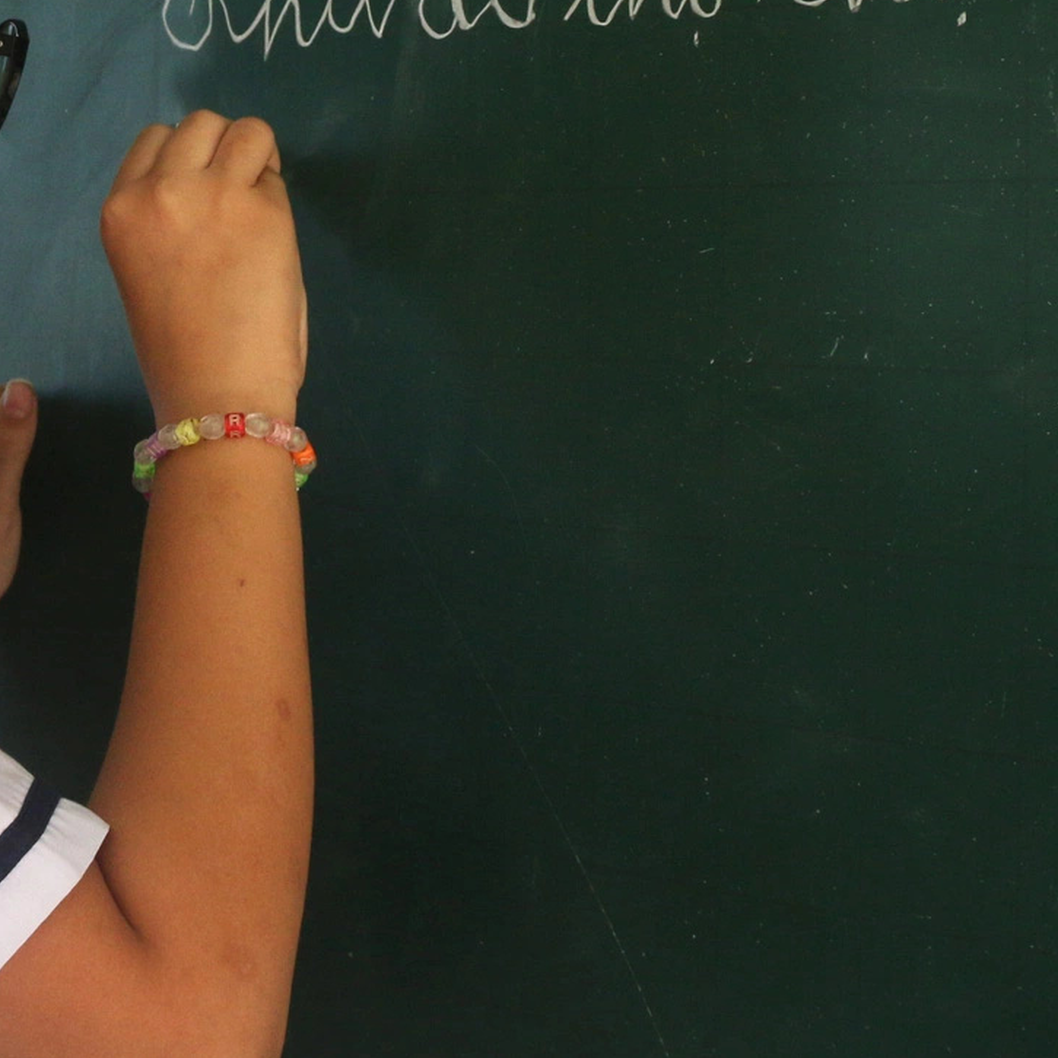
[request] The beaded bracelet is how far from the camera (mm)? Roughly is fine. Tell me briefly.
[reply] Close to 710 mm.
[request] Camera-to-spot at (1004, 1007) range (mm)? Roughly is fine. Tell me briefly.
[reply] About 673 mm.
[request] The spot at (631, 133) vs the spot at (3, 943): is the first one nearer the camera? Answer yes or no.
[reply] no
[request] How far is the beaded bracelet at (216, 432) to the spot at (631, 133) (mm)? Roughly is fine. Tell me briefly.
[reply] Close to 166 mm.
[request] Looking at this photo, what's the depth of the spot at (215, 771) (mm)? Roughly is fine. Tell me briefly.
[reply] It's about 654 mm away.
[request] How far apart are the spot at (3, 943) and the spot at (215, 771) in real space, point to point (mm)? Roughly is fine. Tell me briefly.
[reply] 94 mm
